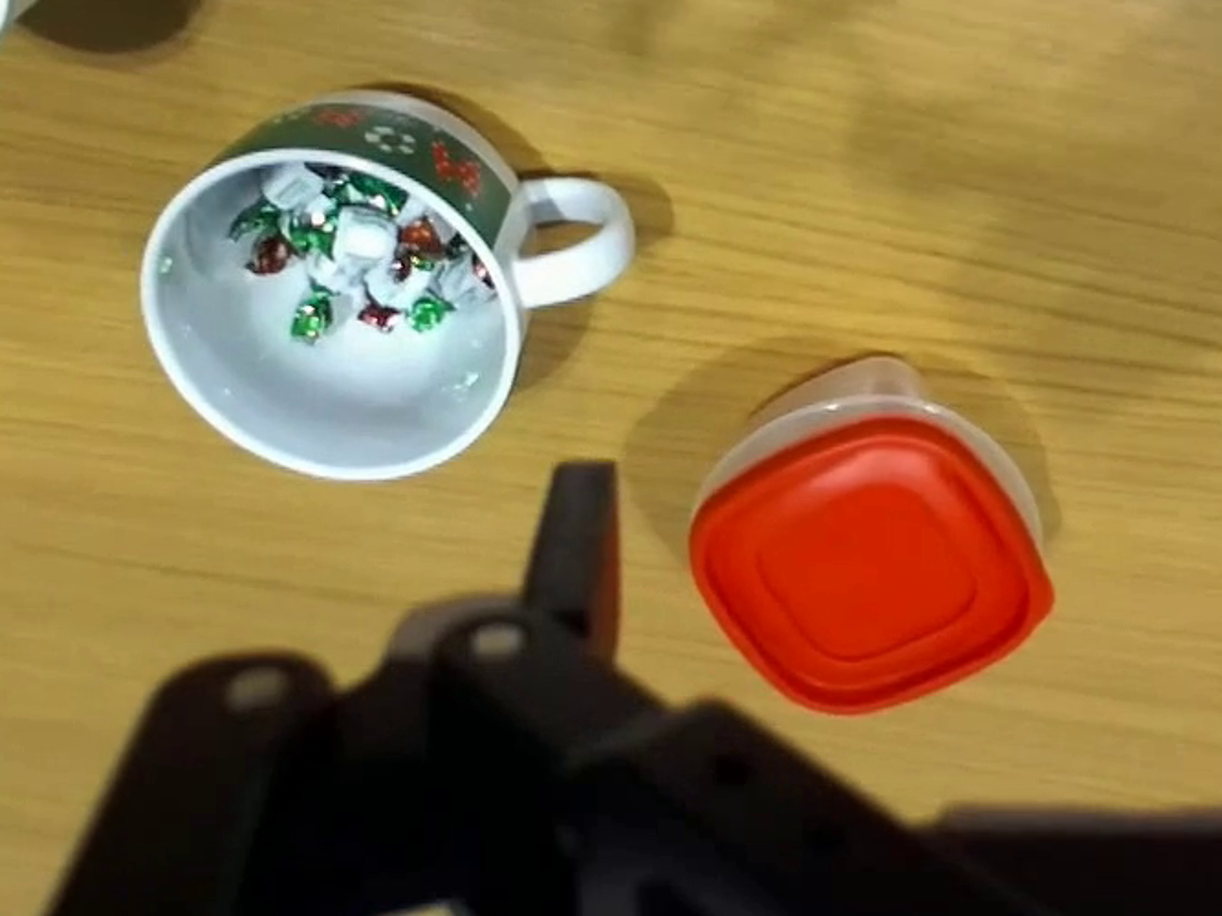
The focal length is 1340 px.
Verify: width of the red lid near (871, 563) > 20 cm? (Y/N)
N
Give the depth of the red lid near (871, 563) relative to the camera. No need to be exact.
48 cm
